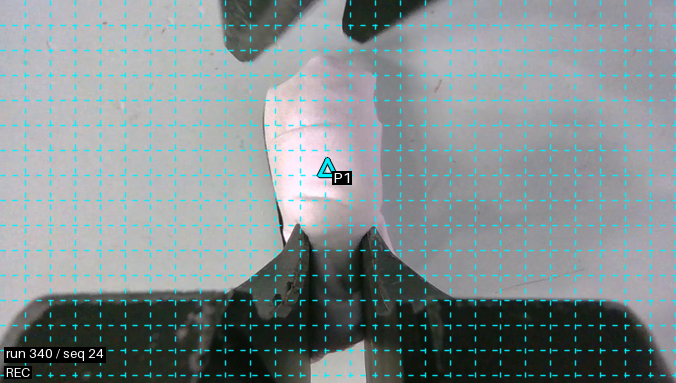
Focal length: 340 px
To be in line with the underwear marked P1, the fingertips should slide 0.4 centimetres to the left.
